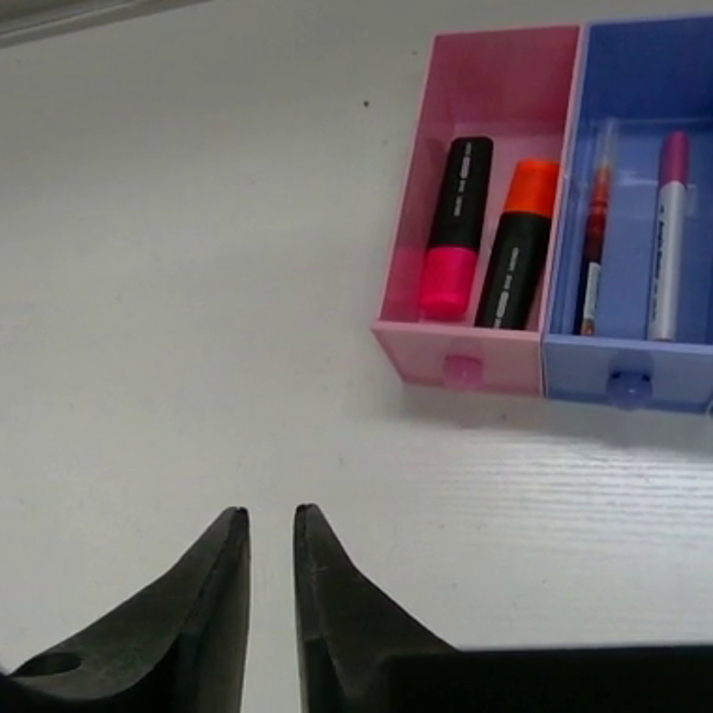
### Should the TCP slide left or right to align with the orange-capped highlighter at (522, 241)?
Right, as far as I can tell.

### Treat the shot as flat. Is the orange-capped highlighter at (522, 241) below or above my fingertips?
In the shot, the orange-capped highlighter at (522, 241) is above the fingertips.

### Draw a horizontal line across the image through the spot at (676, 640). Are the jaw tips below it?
No.

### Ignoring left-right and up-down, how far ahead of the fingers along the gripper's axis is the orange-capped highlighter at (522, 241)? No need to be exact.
23cm from the fingertips.

